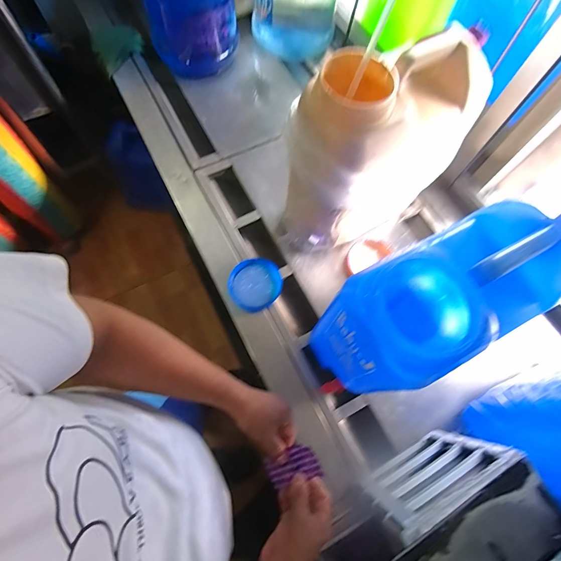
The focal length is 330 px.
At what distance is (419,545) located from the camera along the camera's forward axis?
43.4 centimetres

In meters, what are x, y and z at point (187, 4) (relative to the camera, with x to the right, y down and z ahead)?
(-0.253, -0.750, 0.901)

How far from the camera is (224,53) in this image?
103.7 cm

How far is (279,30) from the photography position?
3.762 feet

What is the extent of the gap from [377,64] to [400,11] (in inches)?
28.52

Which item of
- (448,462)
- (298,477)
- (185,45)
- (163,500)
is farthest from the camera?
(185,45)

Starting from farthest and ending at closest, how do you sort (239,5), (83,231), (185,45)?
1. (83,231)
2. (239,5)
3. (185,45)

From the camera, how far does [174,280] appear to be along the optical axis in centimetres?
152.8

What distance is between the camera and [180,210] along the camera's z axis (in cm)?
91.5

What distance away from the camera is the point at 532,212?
0.440 m

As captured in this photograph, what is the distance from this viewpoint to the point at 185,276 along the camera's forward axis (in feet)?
5.003

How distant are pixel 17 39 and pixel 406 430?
153.0 centimetres

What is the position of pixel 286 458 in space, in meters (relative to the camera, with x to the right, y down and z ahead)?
(0.009, 0.266, 0.494)

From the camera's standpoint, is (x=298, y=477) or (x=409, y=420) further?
(x=409, y=420)

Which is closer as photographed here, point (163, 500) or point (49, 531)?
point (49, 531)

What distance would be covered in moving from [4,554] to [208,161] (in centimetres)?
92.4

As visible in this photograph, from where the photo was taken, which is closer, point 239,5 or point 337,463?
point 337,463

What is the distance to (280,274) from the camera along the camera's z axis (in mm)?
839

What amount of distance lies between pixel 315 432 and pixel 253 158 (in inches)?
29.49

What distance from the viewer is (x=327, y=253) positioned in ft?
2.862

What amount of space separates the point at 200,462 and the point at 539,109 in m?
0.923

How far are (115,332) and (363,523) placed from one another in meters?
0.524

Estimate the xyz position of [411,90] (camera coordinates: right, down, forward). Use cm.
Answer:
(23.6, -34.3, 59.8)
